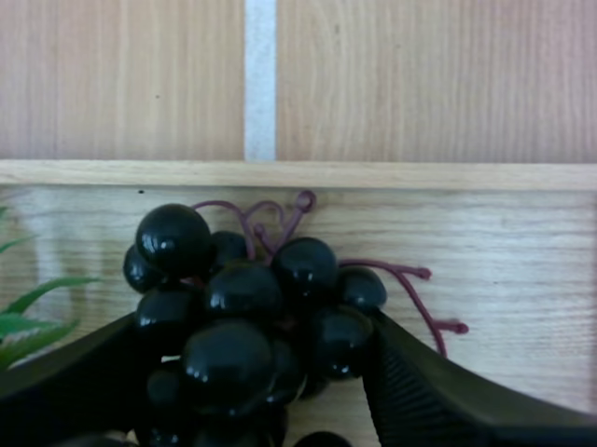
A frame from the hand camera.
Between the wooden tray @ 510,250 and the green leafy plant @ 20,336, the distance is 166 mm.
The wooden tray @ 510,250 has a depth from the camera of 122 mm.
